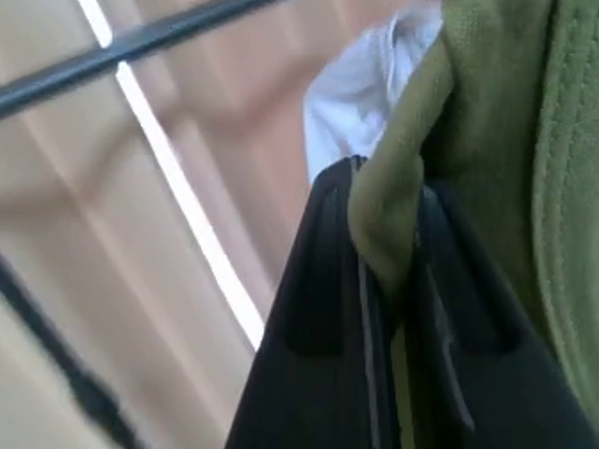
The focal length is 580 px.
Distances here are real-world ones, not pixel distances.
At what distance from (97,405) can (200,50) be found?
40.5 cm

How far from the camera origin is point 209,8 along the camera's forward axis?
0.460 m

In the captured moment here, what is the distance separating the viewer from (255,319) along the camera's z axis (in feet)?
2.787

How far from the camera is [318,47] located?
702 mm

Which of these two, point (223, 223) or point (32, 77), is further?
point (223, 223)

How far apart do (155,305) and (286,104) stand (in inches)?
13.22

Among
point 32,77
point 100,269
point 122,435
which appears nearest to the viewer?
point 32,77

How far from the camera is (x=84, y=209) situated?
2.404ft

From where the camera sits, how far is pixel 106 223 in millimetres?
743

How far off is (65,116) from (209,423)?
572 mm

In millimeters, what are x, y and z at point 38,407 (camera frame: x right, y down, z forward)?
(-364, 255, 837)

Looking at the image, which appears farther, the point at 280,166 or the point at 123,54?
the point at 280,166

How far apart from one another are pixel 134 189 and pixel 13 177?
0.129 m

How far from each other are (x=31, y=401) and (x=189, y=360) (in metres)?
0.218

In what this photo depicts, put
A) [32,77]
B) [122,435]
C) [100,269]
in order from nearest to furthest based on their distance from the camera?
[32,77] → [122,435] → [100,269]

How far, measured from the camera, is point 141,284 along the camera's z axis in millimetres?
805

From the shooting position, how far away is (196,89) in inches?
26.21

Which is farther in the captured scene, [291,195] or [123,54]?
[291,195]

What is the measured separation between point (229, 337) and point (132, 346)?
13.4 centimetres

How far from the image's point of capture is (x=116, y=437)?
0.615 metres

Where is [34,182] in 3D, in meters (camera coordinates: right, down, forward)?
(-0.302, -0.049, 0.680)

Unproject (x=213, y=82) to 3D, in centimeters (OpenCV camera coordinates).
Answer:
(-10.5, -17.2, 70.5)

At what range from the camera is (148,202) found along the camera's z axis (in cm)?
70.9
